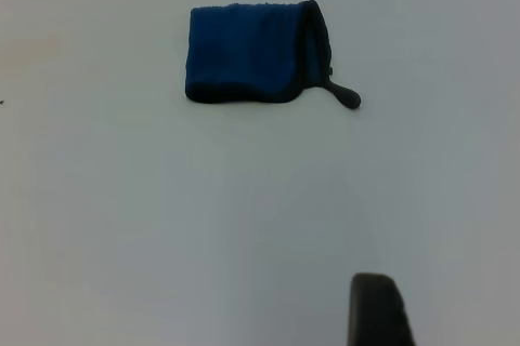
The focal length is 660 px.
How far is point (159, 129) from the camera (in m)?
0.551
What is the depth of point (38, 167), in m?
0.532
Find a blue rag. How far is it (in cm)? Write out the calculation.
Pixel: (251, 52)
Opposite edges: (189, 48), (331, 55)
Size in pixels = sqrt((331 - 189)**2 + (55 - 48)**2) = 142 px
Actual size ~ 12.5 cm
Distance from the camera = focal length * actual size / size in pixels = 660 * 12.5 / 142 = 58.1 cm
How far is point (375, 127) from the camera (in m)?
0.548
